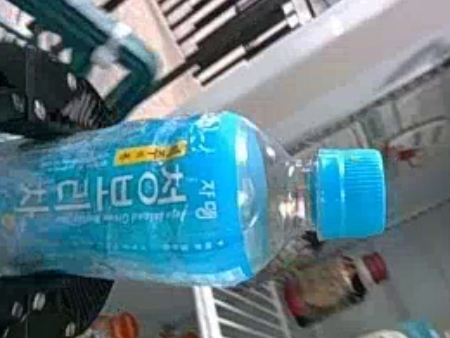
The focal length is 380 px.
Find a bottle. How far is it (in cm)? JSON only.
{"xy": [167, 200], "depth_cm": 12.1}
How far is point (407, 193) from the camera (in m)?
0.515
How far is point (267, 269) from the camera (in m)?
0.326
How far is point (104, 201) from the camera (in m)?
0.127
